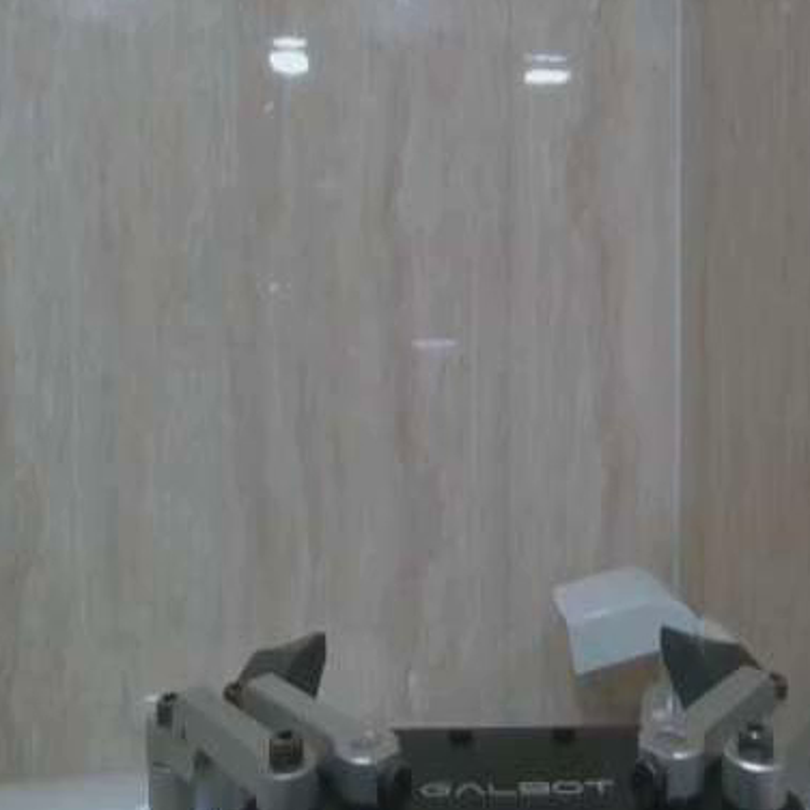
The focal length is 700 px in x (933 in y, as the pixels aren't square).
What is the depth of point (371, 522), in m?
0.717
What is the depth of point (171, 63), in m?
0.693
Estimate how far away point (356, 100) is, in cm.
70.8
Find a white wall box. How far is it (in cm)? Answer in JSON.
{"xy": [632, 619], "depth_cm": 60.2}
